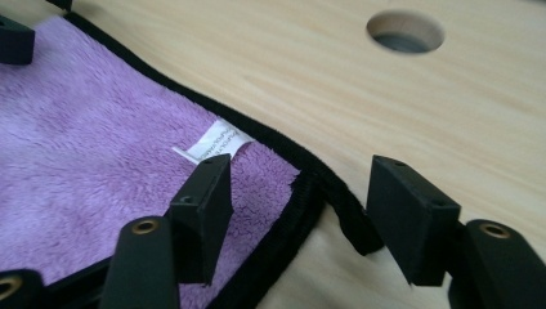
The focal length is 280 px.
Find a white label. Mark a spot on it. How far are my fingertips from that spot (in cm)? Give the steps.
Where the fingertips would meet: pixel (294, 170), depth ~ 11.2 cm
White label: pixel (215, 146), depth ~ 12.8 cm
Forward = object depth - fingertip depth = 12.8 - 11.2 = 1.6 cm
Right of the fingertips ~ -3.5 cm
Down from the fingertips ~ -1.0 cm
Distance = sqrt(forward**2 + right**2 + down**2) = sqrt(1.6**2 + (-3.5)**2 + (-1.0)**2) = 4.0 cm
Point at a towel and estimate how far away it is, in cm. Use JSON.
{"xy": [97, 148], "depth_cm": 13.2}
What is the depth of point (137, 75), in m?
0.156
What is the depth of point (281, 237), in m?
0.110
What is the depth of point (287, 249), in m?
0.109
